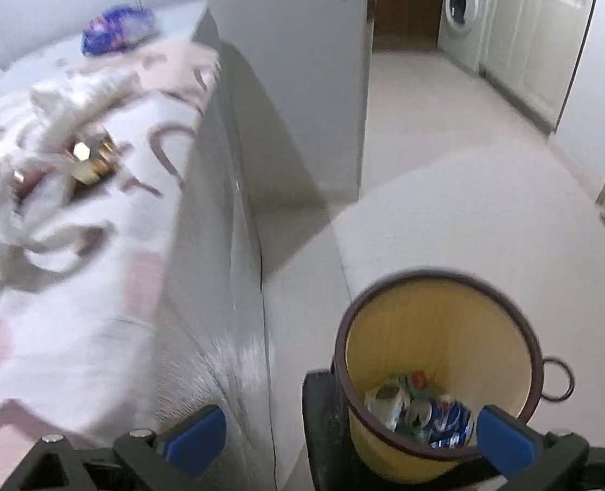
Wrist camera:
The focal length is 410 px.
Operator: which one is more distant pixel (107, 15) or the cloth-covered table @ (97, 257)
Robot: pixel (107, 15)
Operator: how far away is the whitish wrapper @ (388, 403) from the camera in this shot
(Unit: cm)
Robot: 54.8 centimeters
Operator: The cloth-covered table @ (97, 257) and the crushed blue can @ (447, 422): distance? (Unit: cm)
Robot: 56.9 centimeters
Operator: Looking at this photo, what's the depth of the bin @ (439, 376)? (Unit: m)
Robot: 0.635 meters
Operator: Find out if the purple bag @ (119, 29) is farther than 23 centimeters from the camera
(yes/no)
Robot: yes
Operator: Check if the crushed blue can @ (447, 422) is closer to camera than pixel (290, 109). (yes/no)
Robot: yes
